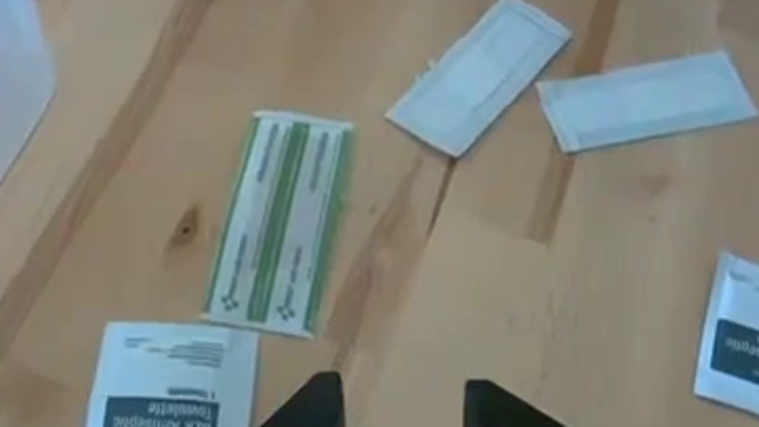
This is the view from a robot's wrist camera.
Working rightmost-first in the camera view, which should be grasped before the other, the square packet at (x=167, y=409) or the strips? The strips
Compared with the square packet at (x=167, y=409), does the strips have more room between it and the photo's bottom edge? Yes
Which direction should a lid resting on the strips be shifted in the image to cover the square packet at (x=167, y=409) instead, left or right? Left
